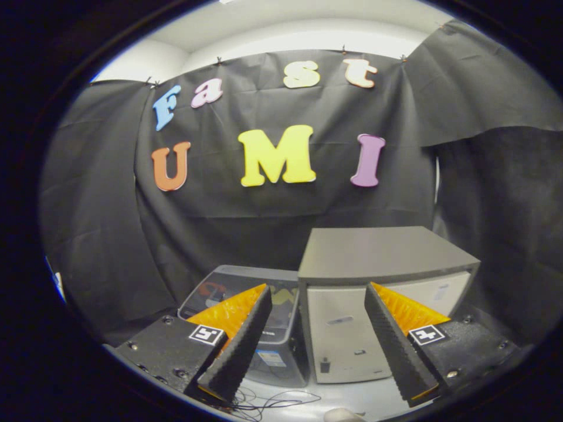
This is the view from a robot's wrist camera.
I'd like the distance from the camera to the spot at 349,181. 651 mm
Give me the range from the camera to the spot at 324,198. 675 mm
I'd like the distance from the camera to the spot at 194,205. 781 mm
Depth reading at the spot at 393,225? 633 mm
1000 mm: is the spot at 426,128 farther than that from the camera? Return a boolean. False
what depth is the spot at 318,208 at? 687 mm
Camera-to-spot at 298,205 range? 697 mm
